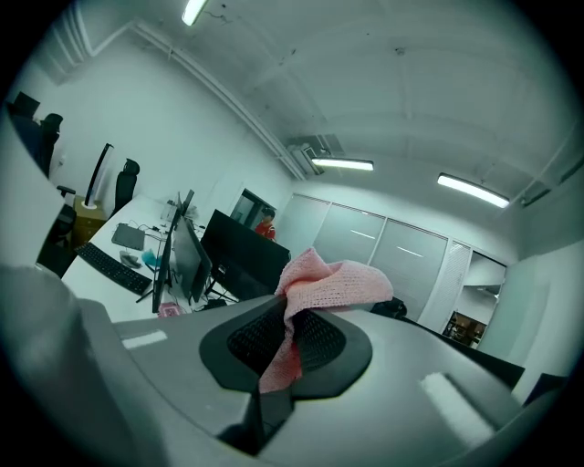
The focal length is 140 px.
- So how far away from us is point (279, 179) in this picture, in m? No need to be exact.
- Approximately 3.43 m.
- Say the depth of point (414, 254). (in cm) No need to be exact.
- 179 cm from the camera.
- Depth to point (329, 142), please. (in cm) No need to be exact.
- About 288 cm from the camera.
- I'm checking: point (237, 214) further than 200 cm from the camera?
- Yep.
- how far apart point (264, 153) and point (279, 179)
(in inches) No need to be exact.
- I get 30 in.
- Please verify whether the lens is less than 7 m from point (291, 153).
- Yep.
